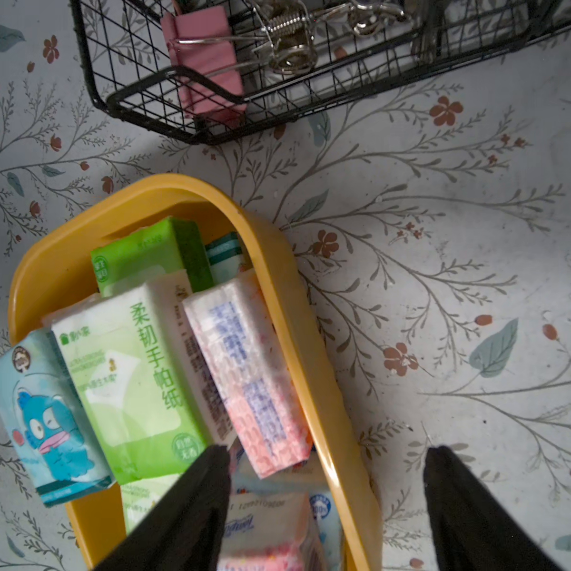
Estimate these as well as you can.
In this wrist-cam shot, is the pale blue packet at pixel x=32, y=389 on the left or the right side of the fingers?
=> left
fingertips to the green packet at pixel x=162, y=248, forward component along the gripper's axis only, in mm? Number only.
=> 83
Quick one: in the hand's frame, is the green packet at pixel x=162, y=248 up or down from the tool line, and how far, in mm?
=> up 30
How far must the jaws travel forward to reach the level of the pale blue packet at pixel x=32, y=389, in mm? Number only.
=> 46
